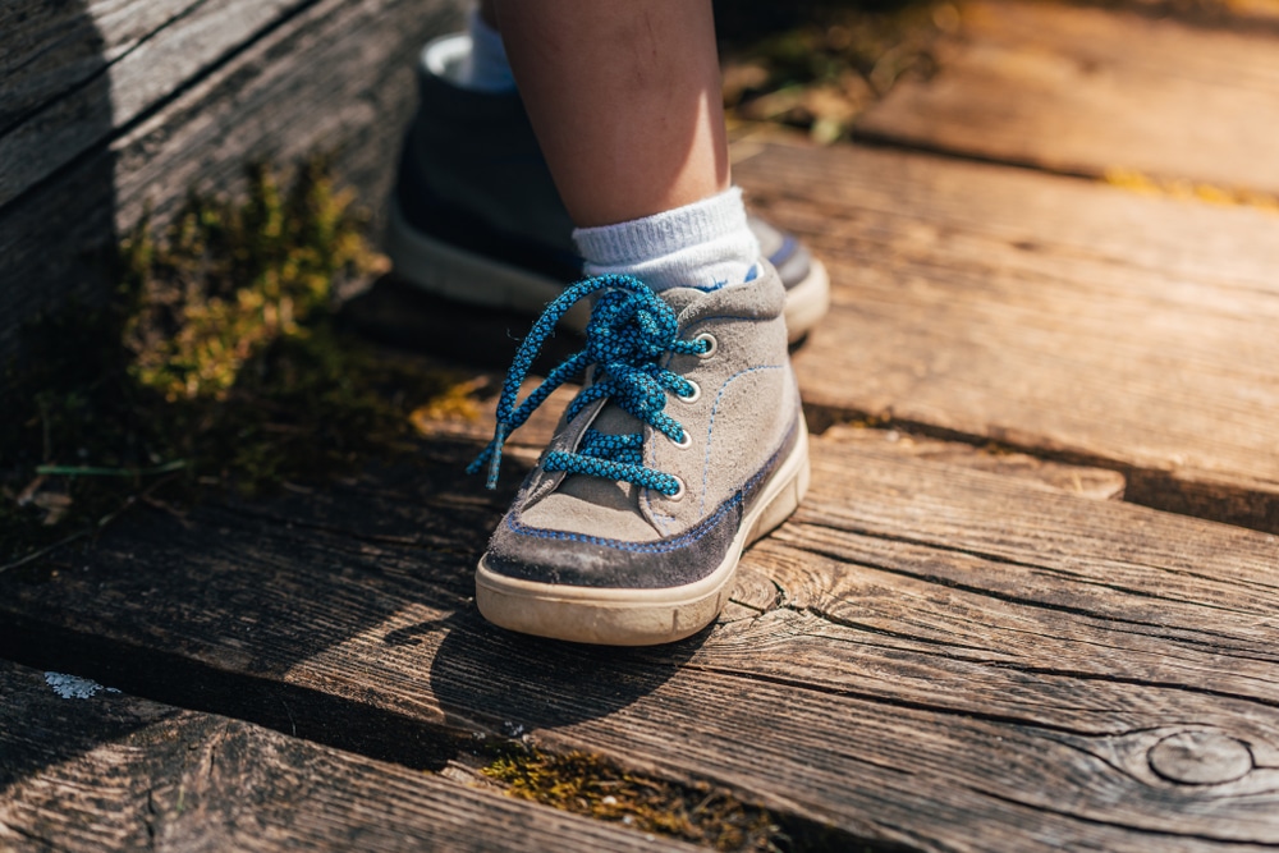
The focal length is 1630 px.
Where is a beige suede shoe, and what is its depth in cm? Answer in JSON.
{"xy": [649, 463], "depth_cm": 46.9}
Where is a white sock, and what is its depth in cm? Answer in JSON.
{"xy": [677, 246], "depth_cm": 48.7}
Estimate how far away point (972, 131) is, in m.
0.76
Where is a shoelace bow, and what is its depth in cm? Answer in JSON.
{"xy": [615, 377], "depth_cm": 48.0}
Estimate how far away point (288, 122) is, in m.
0.63
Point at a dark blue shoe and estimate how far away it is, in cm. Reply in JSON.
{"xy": [514, 207], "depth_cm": 59.8}
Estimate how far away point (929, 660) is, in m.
0.46
